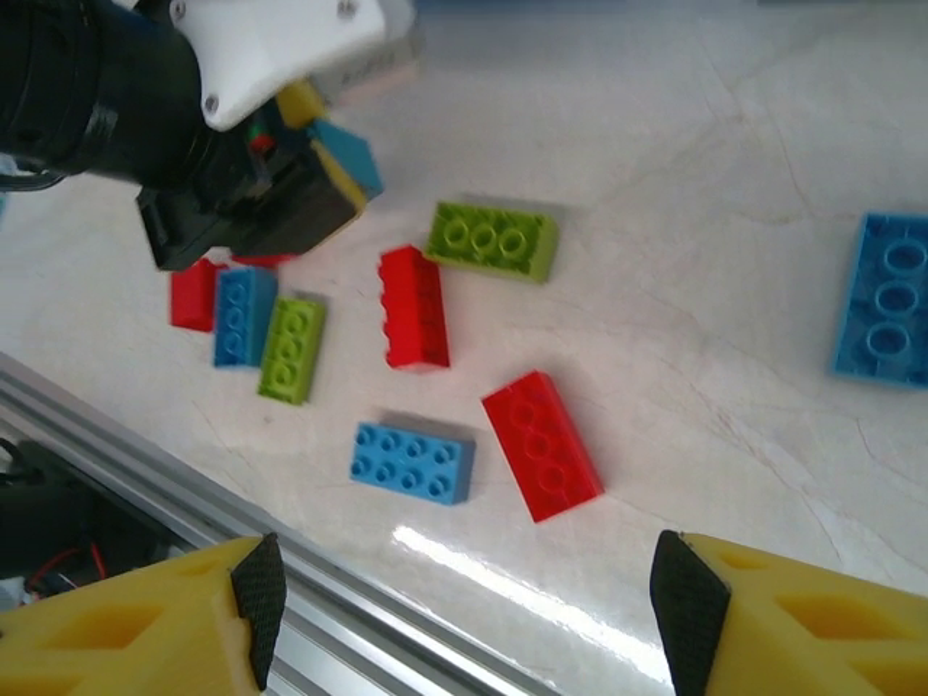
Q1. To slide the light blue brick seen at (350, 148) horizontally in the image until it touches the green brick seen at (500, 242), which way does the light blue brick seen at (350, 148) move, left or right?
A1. right

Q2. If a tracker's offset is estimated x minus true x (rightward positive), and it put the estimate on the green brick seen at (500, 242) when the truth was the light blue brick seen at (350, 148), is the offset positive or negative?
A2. positive

